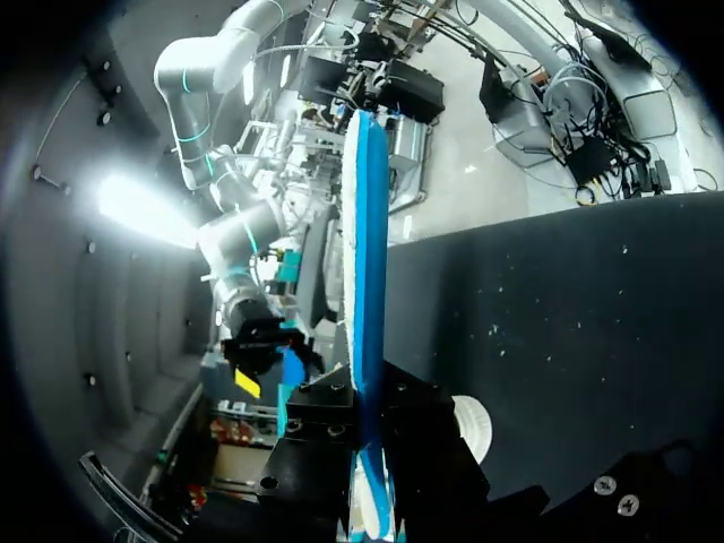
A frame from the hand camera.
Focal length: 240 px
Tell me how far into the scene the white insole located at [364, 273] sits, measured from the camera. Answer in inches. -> 2.8 in
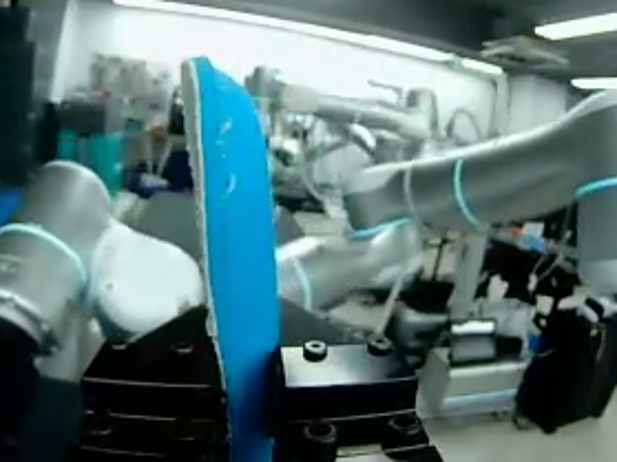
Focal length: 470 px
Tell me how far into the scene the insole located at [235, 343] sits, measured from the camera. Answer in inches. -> 3.7 in
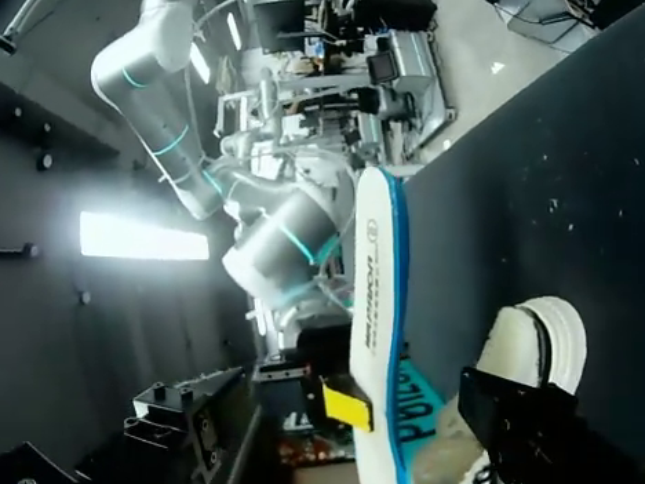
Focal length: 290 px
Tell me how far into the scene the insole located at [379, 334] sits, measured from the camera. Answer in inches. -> 5.1 in
